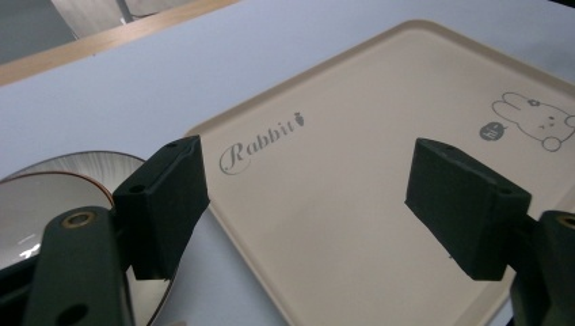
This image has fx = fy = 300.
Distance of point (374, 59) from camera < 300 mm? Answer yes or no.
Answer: no
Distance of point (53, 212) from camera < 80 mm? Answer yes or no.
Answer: no
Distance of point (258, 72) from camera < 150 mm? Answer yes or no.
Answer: no
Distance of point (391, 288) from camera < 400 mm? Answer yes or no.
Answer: yes
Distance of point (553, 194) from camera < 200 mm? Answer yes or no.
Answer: no
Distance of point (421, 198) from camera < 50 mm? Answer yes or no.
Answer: no
